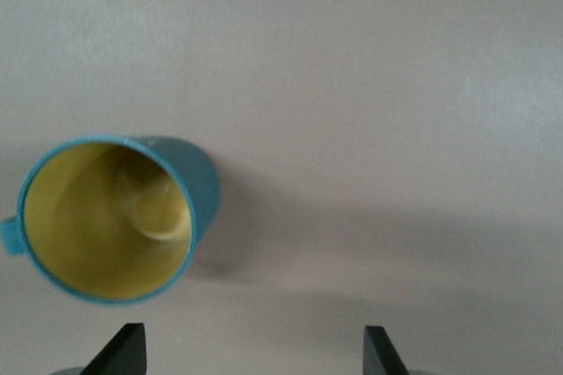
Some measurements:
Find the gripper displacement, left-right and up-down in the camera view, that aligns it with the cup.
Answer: 4.1 inches left / 1.5 inches up
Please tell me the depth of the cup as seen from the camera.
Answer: 10.4 inches
